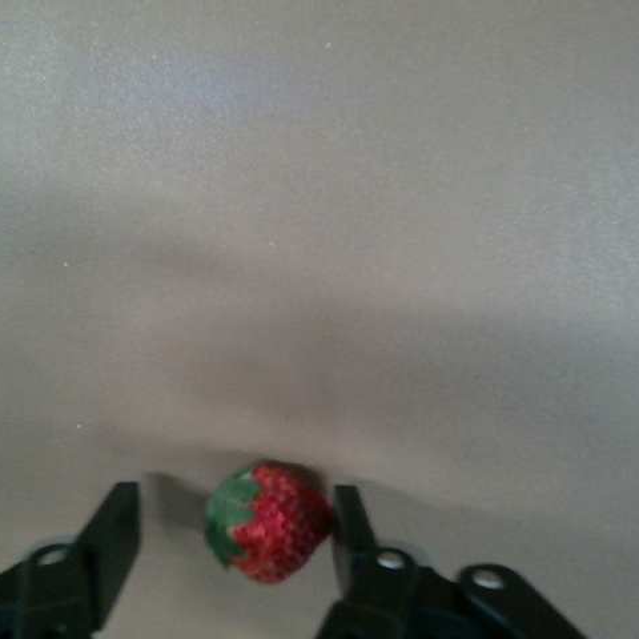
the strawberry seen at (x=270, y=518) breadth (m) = 0.032
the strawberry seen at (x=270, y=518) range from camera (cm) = 13.8
